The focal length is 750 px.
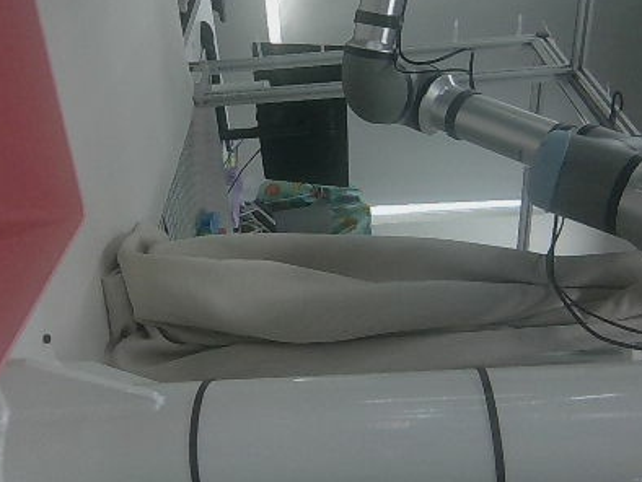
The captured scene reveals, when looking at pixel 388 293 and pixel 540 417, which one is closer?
pixel 540 417

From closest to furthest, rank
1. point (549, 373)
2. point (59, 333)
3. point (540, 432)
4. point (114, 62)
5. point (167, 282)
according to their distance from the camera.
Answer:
point (540, 432), point (549, 373), point (59, 333), point (167, 282), point (114, 62)

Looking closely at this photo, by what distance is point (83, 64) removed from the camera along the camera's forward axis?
1.005 meters

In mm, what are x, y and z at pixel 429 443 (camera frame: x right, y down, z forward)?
(92, 173, 663)

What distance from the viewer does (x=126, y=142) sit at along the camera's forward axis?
47.40 inches

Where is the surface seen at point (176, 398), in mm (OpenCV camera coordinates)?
(-134, 146, 700)

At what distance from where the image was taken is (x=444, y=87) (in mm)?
1353

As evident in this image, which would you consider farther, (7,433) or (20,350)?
(20,350)

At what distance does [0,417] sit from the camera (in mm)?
680

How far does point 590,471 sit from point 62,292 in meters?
0.596

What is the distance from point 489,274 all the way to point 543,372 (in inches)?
17.40

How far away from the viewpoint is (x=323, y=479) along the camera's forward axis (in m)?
0.669

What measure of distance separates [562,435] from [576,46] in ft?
4.247

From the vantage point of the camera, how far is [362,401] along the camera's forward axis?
684 millimetres

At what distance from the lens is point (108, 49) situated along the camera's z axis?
1.123 m

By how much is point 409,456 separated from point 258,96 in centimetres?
129.8

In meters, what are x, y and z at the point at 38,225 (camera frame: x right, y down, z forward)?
(-0.257, -0.014, 0.667)

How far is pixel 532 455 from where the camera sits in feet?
2.158

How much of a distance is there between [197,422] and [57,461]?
131 millimetres

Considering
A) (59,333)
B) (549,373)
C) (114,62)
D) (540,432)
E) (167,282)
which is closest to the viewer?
(540,432)

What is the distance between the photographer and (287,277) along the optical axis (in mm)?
1069

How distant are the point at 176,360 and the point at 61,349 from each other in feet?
0.695

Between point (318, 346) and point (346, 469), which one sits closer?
point (346, 469)
